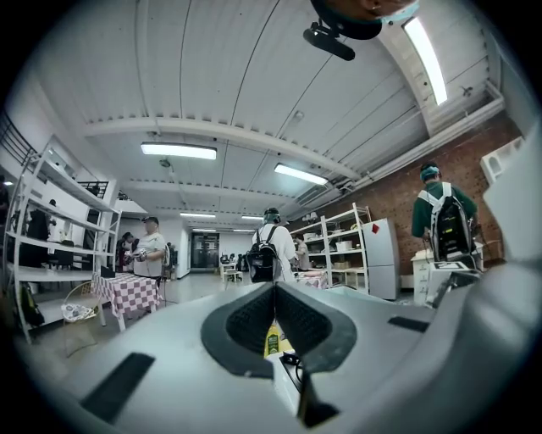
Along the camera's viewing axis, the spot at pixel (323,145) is 2.07 metres out.
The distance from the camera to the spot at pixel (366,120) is 1.45 metres.
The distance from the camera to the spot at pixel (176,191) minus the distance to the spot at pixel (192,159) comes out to 0.75 metres.
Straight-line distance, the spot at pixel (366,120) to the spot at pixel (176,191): 4.40 metres.
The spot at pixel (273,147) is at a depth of 1.91 metres.
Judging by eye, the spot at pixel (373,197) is 2.62 metres from the camera.
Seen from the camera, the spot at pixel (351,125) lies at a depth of 1.58 metres.
